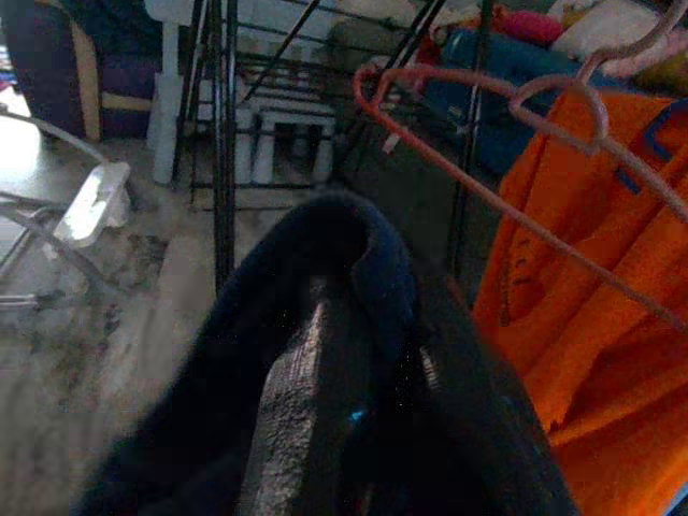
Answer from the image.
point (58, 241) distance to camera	807 mm
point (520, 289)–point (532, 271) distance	29 mm
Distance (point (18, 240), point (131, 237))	232 mm
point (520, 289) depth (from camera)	571 mm
